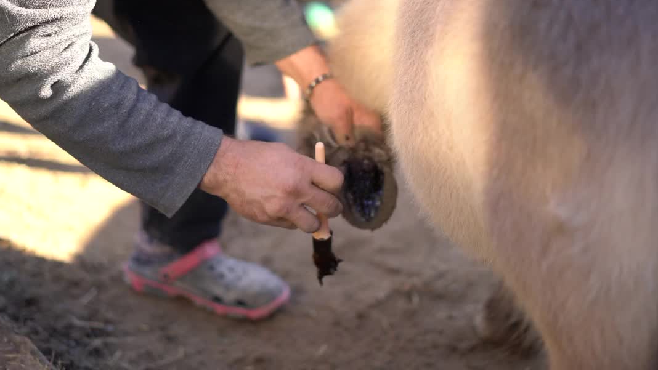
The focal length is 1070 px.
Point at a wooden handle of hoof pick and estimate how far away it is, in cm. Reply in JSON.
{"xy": [320, 216], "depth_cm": 122.6}
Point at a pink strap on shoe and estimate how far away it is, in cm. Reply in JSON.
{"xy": [190, 260], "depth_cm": 154.2}
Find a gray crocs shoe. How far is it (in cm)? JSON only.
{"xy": [210, 282], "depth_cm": 153.9}
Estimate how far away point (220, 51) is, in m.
1.479
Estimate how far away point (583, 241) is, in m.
0.962
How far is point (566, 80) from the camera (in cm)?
96.5
